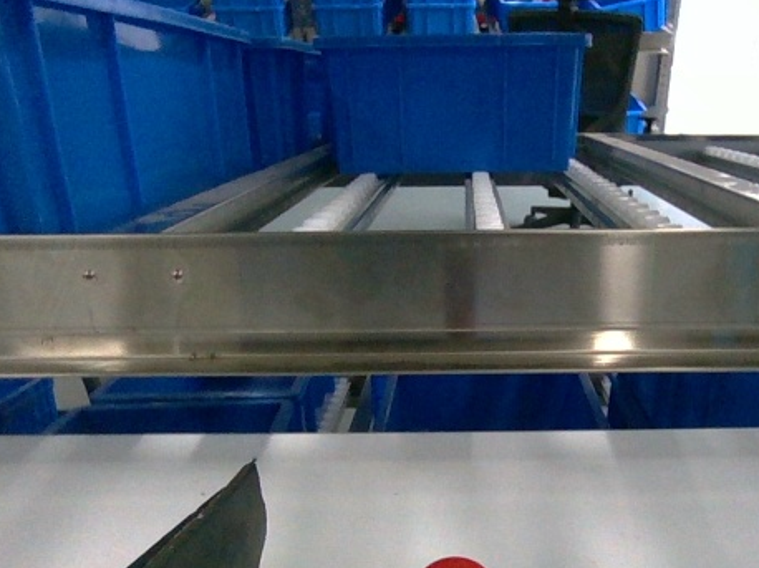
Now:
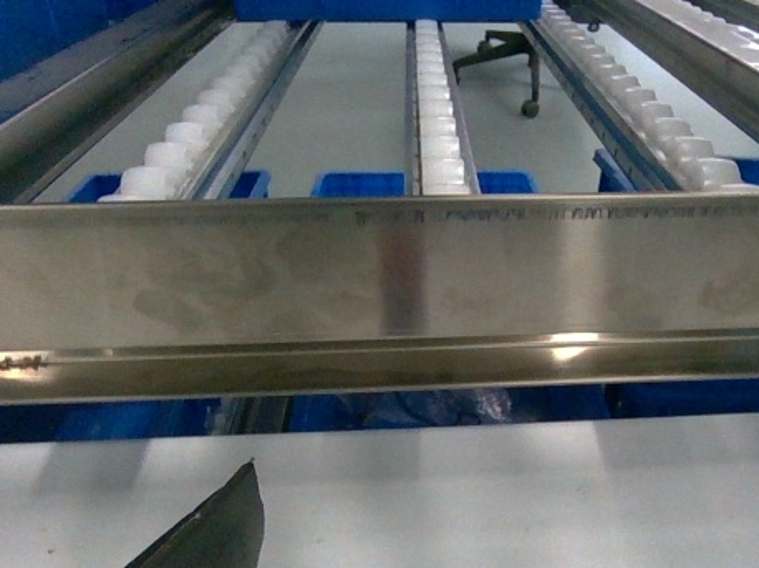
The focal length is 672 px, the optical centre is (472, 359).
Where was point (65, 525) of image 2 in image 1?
[212, 480]
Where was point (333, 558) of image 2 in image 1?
[407, 503]
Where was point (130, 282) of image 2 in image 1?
[294, 282]
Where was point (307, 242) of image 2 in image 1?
[407, 257]
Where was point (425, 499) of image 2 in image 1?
[475, 472]
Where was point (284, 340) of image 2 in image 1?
[385, 327]
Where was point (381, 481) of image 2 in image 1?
[443, 460]
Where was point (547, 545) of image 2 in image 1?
[567, 501]
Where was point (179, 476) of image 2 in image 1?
[293, 454]
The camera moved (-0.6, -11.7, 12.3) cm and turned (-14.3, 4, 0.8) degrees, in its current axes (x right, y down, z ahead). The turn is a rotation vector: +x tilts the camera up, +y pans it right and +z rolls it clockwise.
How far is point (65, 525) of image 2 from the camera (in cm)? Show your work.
Match in image 1: (212, 480)
Lens distortion: small
Corrected for the turn = (212, 480) rotated by (14.3, -4, -0.8) degrees = (161, 316)
Shift in y = 316 − 525 = -209 px
Pixels from centre = 316 − 359 = -43 px
Depth = (focal length × move down − pixels from centre × move ahead) / shift = (672 × (-11.7) − (-43) × 12.3) / (-209) = (-7862.4 − (-528.9)) / (-209) = -7333.5 / (-209) = 35.1 cm
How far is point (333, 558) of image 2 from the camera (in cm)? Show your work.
Match in image 1: (407, 503)
Lens distortion: small
Corrected for the turn = (407, 503) rotated by (14.3, -4, -0.8) degrees = (362, 335)
Shift in y = 335 − 558 = -223 px
Pixels from centre = 335 − 359 = -24 px
Depth = (focal length × move down − pixels from centre × move ahead) / shift = (672 × (-11.7) − (-24) × 12.3) / (-223) = (-7862.4 − (-295.2)) / (-223) = -7567.2 / (-223) = 33.9 cm
